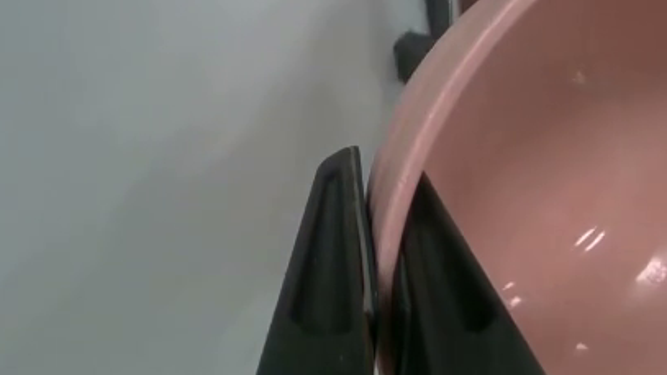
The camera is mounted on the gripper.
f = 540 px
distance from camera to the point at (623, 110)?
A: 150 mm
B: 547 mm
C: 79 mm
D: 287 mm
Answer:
A
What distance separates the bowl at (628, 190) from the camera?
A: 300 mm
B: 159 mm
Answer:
B
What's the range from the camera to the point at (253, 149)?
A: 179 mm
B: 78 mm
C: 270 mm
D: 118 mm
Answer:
A
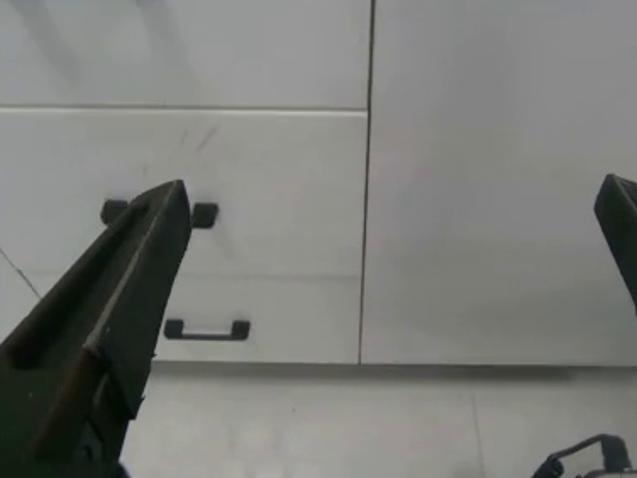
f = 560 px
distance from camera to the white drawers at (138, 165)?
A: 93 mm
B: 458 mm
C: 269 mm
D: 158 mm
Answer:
B
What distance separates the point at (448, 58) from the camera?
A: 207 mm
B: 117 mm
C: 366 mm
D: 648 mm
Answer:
C
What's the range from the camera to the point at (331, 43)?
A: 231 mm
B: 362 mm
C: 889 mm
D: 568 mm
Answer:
B
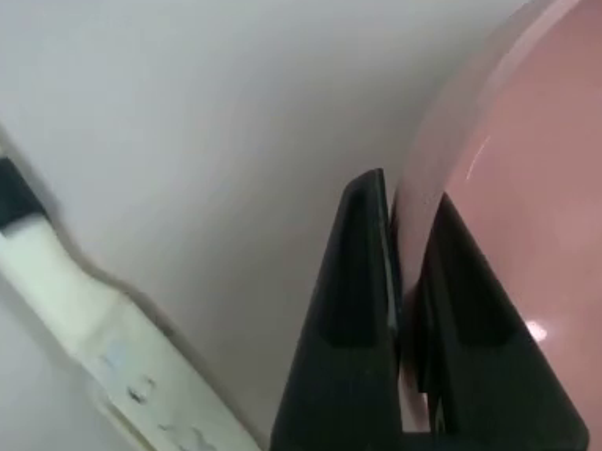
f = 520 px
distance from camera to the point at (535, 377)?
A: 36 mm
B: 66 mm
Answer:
B
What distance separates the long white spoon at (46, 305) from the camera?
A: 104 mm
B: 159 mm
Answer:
B
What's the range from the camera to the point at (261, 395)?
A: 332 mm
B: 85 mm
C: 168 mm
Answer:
C
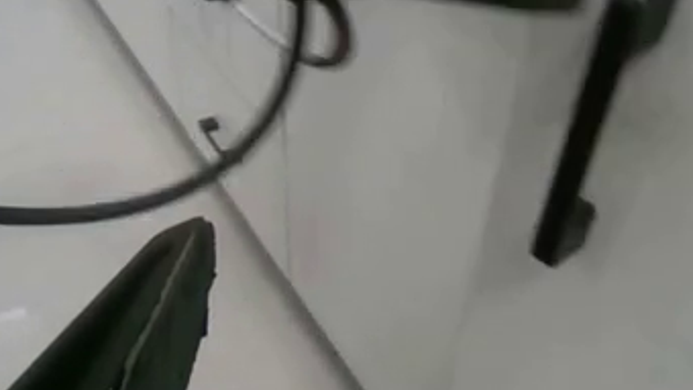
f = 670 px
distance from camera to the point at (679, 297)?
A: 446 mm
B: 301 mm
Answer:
B
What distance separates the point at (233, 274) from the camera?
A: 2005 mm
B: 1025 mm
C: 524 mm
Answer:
B
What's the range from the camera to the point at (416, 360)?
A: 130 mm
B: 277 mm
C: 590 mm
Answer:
C
